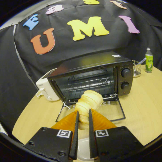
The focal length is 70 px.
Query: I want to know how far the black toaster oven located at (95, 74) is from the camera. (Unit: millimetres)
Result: 474 millimetres.
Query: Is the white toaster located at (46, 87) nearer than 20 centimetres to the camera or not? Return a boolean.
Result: False
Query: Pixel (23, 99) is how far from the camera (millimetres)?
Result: 642 millimetres.
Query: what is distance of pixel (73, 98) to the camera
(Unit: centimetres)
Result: 33.8 centimetres.
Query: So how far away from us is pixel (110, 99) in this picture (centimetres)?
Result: 30.2 centimetres.
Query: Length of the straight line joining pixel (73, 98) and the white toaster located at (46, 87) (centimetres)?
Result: 16.6 centimetres.
